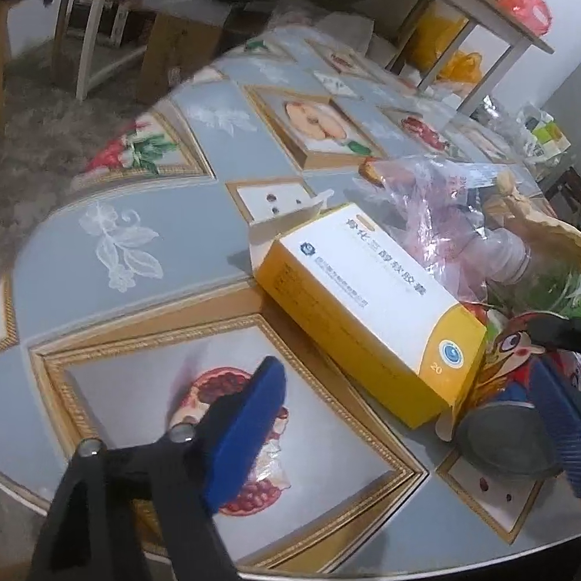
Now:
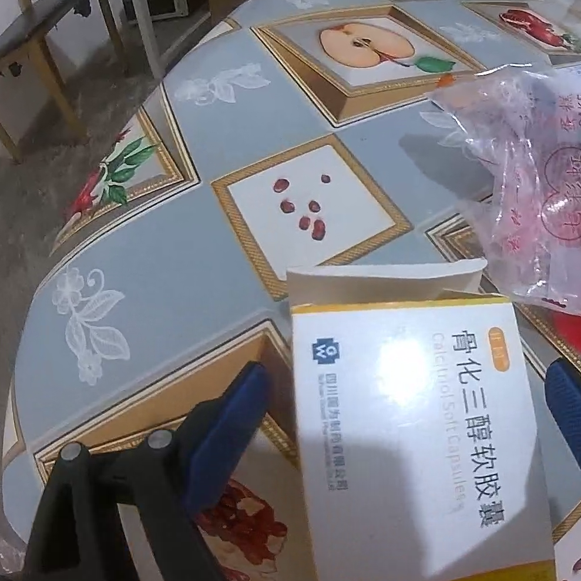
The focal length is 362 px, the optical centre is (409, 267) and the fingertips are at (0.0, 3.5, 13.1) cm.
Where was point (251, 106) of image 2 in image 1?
[245, 142]
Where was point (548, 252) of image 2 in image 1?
[436, 263]
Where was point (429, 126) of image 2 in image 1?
[358, 187]
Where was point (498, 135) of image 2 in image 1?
[410, 195]
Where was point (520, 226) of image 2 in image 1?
[421, 245]
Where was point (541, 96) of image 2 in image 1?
[437, 176]
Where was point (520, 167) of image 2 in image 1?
[422, 214]
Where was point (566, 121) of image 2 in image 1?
[451, 191]
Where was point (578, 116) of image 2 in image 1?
[459, 189]
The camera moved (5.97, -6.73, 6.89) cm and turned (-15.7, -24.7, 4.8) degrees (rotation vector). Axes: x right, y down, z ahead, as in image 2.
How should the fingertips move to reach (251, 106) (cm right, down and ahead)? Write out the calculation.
Same point in image 1: (245, 142)
Lens distortion: noticeable, but triangulation still works here
Without the rotation = (245, 142) rotated by (15.7, 24.7, -4.8) degrees = (388, 45)
Disparity in x = 388 − 251 = 137 px
Pixels from centre = 388 − 409 = -21 px
Depth = (focal length × move right − pixels from centre × move ahead) / disparity = (362 × 5.97 − (-21) × 6.89) / 137 = (2161.14 − (-144.69)) / 137 = 2305.83 / 137 = 16.8 cm
Right of the camera ≈ -8.5 cm
Down from the camera ≈ -8.7 cm
From the fingertips = (right, down, depth) − fingertips = (-8.5, -8.7, 16.8) − (0.0, 3.5, 13.1) = (-8.5, -12.2, 3.7) cm
Would the fingertips close on that exact spot? no
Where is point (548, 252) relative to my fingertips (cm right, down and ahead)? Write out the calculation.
Same point in image 1: (436, 263)
Lens distortion: small
Without the rotation = (436, 263) rotated by (15.7, 24.7, -4.8) degrees = (611, 141)
Disparity in y = 141 − 252 = -111 px
Pixels from centre = 141 − 267 = -126 px
Depth = (focal length × move down − pixels from centre × move ahead) / disparity = (362 × (-6.73) − (-126) × 6.89) / (-111) = (-2436.26 − (-868.14)) / (-111) = -1568.12 / (-111) = 14.1 cm
Right of the camera ≈ 5.7 cm
Down from the camera ≈ -0.6 cm
From the fingertips = (right, down, depth) − fingertips = (5.7, -0.6, 14.1) − (0.0, 3.5, 13.1) = (5.7, -4.1, 1.0) cm
Would the fingertips close on that exact spot? no
